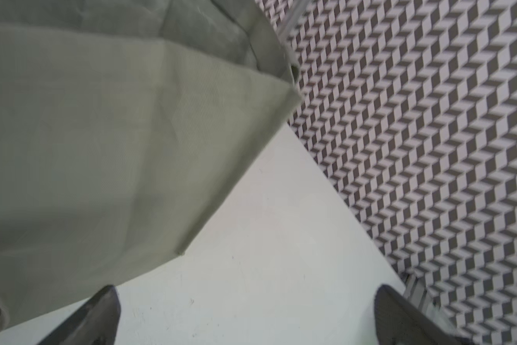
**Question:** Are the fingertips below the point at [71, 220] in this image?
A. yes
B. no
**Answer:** A.

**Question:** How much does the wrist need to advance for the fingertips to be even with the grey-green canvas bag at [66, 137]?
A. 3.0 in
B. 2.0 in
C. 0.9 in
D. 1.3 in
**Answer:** B.

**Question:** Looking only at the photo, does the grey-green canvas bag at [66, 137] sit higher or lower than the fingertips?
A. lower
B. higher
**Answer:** B.

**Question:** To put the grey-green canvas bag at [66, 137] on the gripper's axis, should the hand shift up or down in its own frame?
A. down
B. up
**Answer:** B.

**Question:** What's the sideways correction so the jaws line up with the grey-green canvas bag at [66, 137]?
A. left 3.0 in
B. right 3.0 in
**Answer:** A.

